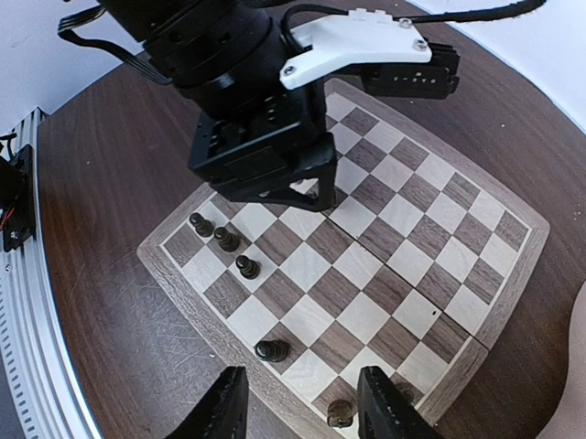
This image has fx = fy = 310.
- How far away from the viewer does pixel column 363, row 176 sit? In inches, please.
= 11
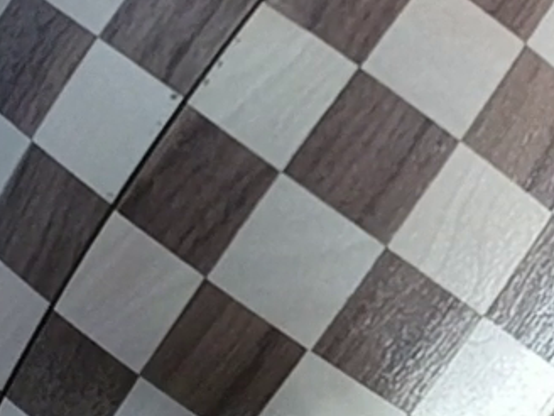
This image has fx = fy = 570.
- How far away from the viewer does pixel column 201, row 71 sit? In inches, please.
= 5
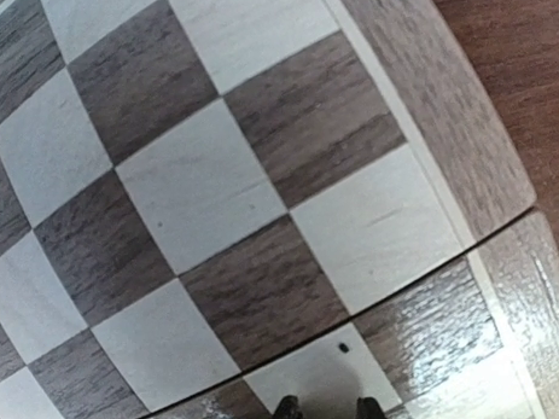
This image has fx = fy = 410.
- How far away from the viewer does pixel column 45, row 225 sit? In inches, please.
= 4
